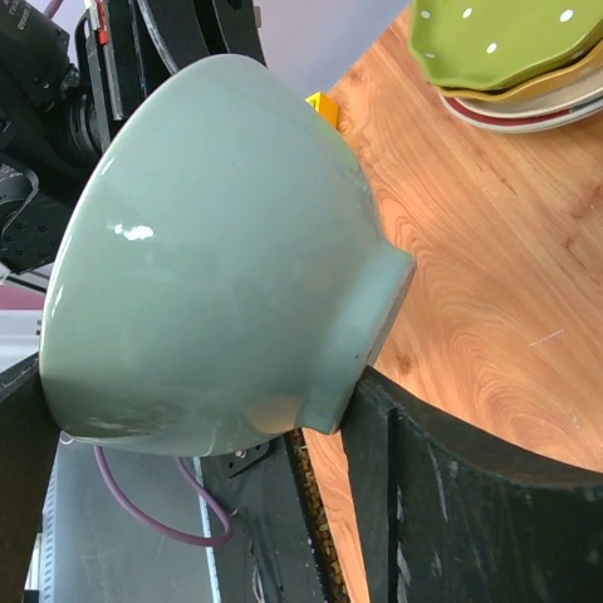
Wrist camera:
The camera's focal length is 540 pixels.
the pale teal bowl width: 7.3 cm
